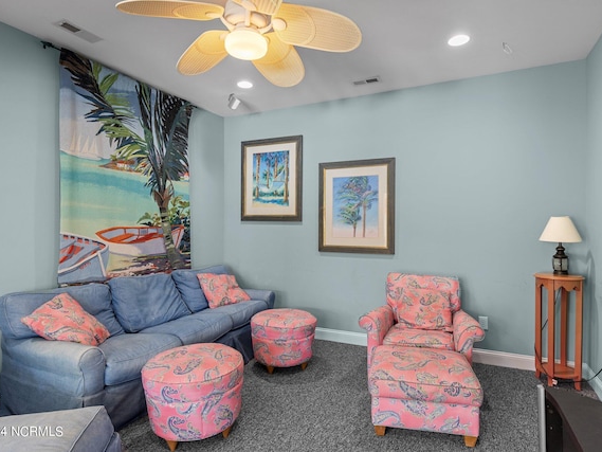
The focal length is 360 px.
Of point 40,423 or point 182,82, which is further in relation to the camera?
point 182,82

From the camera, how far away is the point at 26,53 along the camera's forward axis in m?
2.67

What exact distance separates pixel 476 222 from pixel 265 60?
94.2 inches

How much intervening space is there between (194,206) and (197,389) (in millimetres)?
2529

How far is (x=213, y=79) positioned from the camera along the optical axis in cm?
341

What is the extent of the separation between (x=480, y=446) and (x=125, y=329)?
262cm

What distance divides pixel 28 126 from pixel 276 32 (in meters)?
2.05

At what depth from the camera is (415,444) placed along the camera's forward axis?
6.92 feet

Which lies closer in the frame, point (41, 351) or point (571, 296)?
point (41, 351)

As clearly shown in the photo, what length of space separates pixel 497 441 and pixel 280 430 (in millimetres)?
1289

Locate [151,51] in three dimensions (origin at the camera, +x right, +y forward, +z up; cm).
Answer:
(-118, 288, 138)

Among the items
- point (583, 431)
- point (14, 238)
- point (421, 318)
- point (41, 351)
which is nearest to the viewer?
point (583, 431)

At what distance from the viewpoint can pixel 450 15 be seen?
2.35m

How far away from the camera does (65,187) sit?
2849mm

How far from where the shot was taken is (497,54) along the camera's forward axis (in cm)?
288

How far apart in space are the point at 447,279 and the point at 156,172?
2.98 metres

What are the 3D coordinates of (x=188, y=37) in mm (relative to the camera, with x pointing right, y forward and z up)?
(-821, 2668, 1382)

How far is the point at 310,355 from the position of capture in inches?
124

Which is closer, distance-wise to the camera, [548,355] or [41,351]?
[41,351]

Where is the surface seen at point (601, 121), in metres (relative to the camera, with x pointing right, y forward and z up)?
(2.22, 2.64, 0.77)

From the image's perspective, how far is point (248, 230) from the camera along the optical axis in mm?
4468

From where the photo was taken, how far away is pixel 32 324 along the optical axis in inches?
89.8

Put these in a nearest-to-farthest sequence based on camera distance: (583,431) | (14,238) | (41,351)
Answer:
(583,431)
(41,351)
(14,238)
